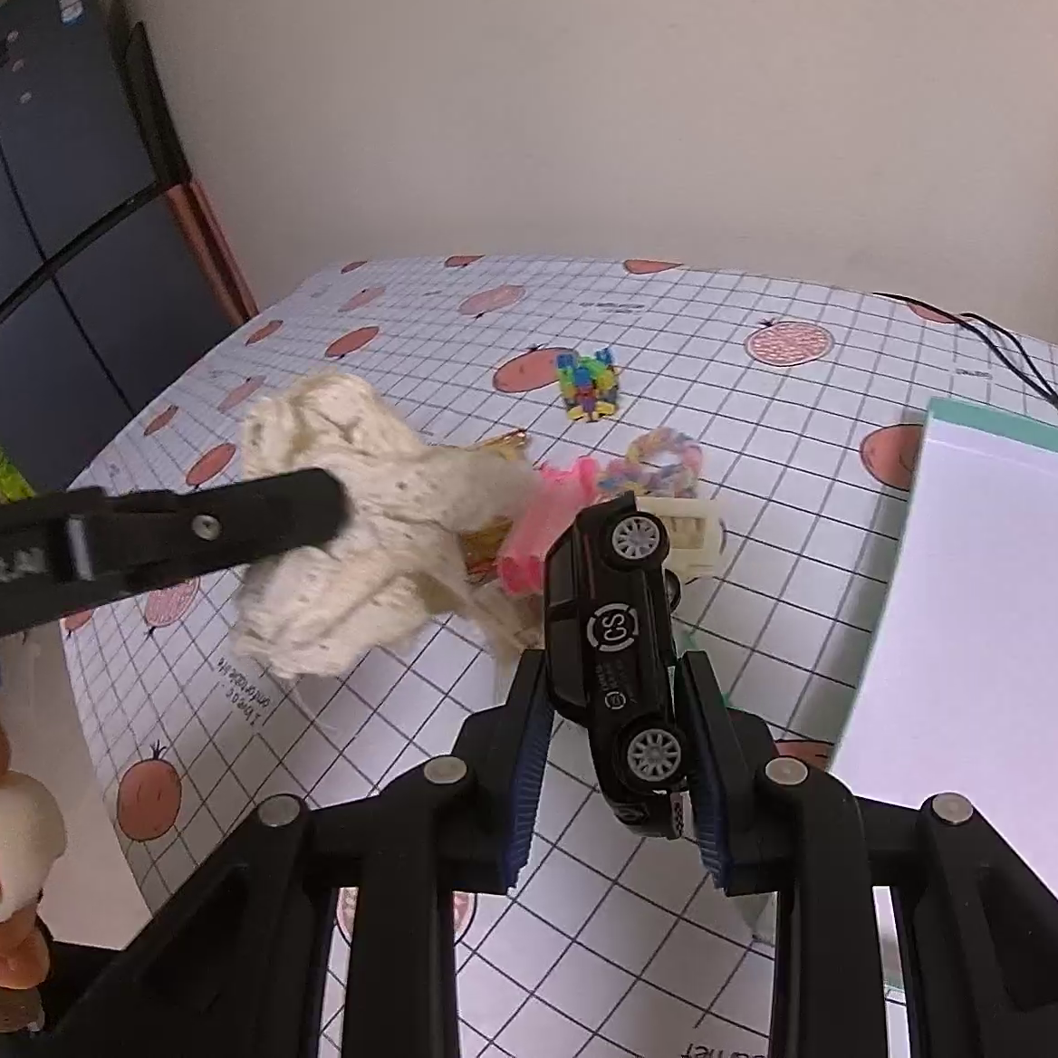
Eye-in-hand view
required jaw opening for the colourful block toy (centimeters) ... 4
the colourful block toy/the black toy car closer to camera ... black toy car
